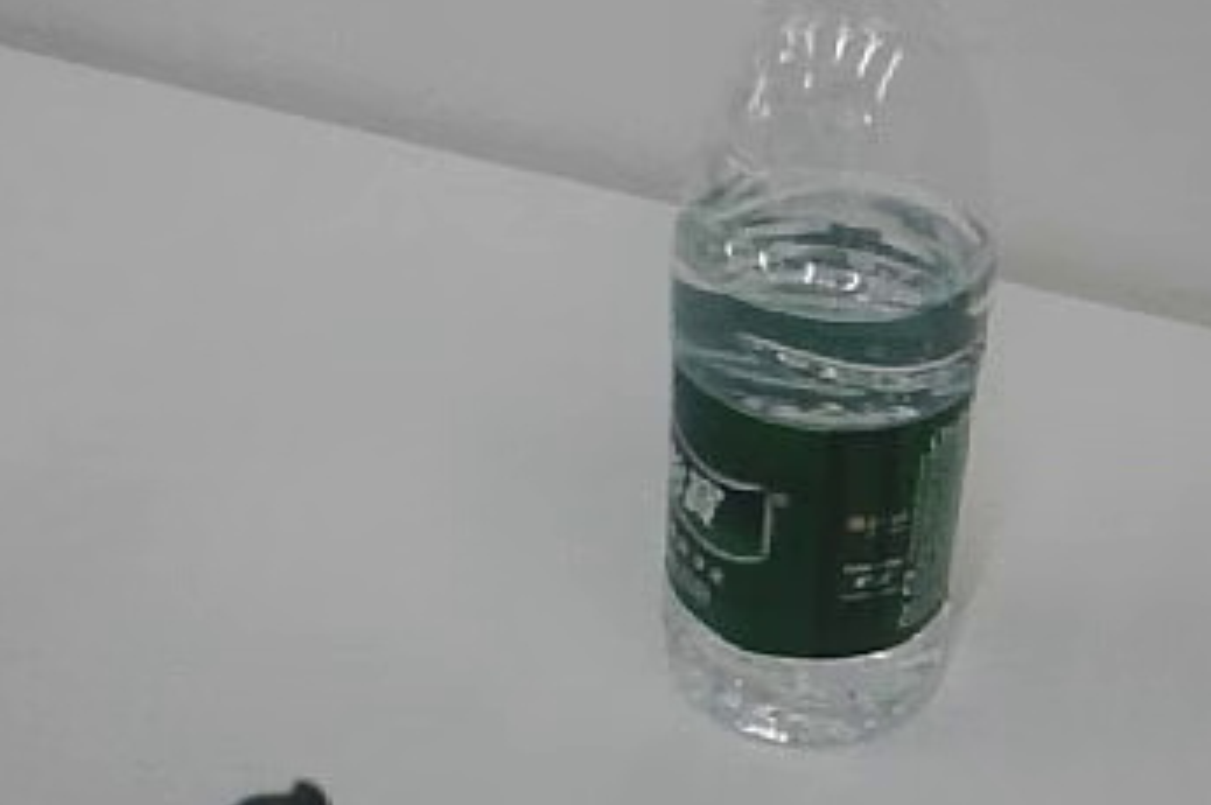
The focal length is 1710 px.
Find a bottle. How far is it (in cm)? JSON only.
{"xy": [824, 302], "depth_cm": 29.9}
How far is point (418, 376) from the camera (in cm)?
46.1
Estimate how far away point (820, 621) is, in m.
0.331
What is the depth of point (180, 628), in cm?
37.2
